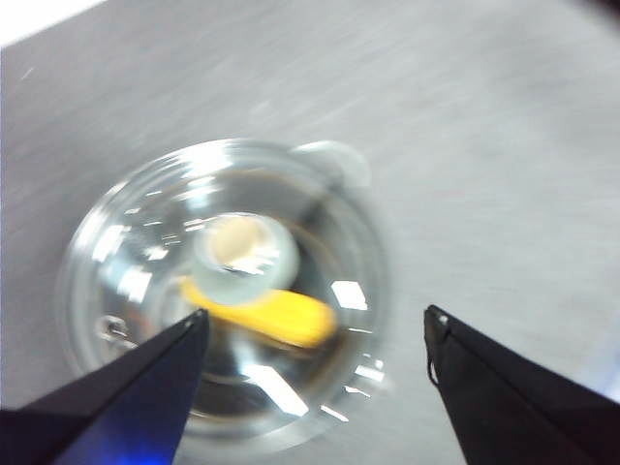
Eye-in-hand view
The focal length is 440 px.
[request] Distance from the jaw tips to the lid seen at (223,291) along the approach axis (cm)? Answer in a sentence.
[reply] Moving straight along its axis, the tool tip reaches the level of the lid seen at (223,291) after 15.3 centimetres.
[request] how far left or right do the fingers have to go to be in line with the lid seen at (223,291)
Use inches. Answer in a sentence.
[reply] Lining my fingers up with the lid seen at (223,291) takes a sideways move of 2.5 inches left.
